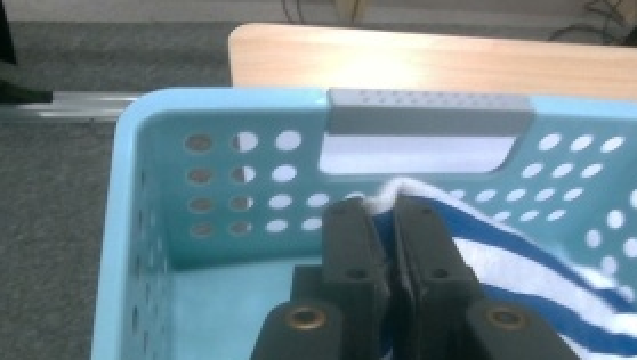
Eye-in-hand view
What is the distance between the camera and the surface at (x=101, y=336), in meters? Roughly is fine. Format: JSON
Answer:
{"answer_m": 0.11}
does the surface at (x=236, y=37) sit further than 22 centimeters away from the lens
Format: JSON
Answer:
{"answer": true}
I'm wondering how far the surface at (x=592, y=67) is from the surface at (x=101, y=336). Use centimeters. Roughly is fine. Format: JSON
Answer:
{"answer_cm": 43}
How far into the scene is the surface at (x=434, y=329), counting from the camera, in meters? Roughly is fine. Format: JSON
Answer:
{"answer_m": 0.08}
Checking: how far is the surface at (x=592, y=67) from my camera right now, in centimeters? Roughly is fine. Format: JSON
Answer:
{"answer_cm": 42}
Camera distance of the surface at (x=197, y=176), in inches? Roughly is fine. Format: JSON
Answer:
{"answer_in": 7}
